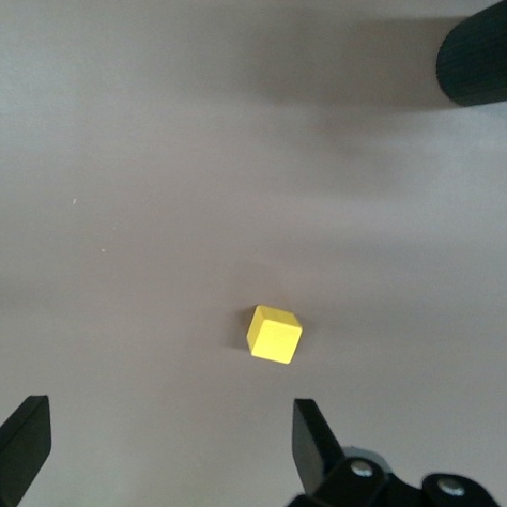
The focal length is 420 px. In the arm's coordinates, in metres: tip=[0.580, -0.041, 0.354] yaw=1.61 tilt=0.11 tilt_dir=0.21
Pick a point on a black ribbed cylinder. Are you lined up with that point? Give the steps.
Black ribbed cylinder: pixel (491, 54)
Spot straight below the gripper: (185, 242)
Offset right in the image ≈ 0.275 m
Offset up in the image ≈ 0.185 m
Image right, in the arm's axes = (cos(yaw), sin(yaw)) = (cos(1.61), sin(1.61)) = (-0.039, 0.999)
Image up, in the arm's axes = (-sin(yaw), cos(yaw)) = (-0.999, -0.039)
Move = offset right * image right + offset up * image up = 0.275 * (-0.039, 0.999) + 0.185 * (-0.999, -0.039) = (-0.196, 0.268) m
New position = tip + move = (0.580, -0.041) + (-0.196, 0.268) = (0.384, 0.227) m
Length of the move = sqrt((-0.196)^2 + 0.268^2) = 0.332 m
Lined up (within 0.02 m)? 0.332 >= 0.02, so no
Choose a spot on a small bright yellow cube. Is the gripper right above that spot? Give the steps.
Small bright yellow cube: pixel (275, 332)
Spot straight below the gripper: (185, 242)
Offset right in the image ≈ 0.102 m
Offset up in the image ≈ -0.098 m
Image right, in the arm's axes = (cos(yaw), sin(yaw)) = (cos(1.61), sin(1.61)) = (-0.039, 0.999)
Image up, in the arm's axes = (-sin(yaw), cos(yaw)) = (-0.999, -0.039)
Move = offset right * image right + offset up * image up = 0.102 * (-0.039, 0.999) + (-0.098) * (-0.999, -0.039) = (0.094, 0.106) m
New position = tip + move = (0.580, -0.041) + (0.094, 0.106) = (0.674, 0.065) m
Length of the move = sqrt(0.094^2 + 0.106^2) = 0.142 m
Lined up (within 0.02 m)? 0.142 >= 0.02, so no
